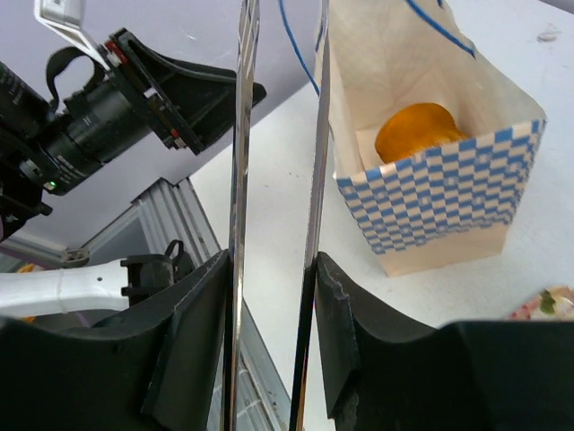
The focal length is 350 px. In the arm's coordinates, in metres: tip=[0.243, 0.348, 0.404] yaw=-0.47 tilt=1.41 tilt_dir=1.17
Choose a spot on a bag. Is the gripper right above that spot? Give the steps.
Bag: at (435, 208)
Spot straight below the gripper: (400, 365)
Error right in the image: about 0.075 m
Error up in the image: about 0.112 m
Image right, in the arm's axes = (cos(yaw), sin(yaw)) = (cos(-0.47), sin(-0.47)) = (0.892, -0.453)
Image up, in the arm's axes = (-sin(yaw), cos(yaw)) = (0.453, 0.892)
Move = error right * image right + error up * image up = 0.075 * (0.892, -0.453) + 0.112 * (0.453, 0.892) = (0.118, 0.066) m
Goal = tip + move = (0.243, 0.348) + (0.118, 0.066) = (0.361, 0.414) m
Length of the move = sqrt(0.118^2 + 0.066^2) = 0.135 m
Lined up (within 0.02 m)? 0.135 >= 0.02, so no
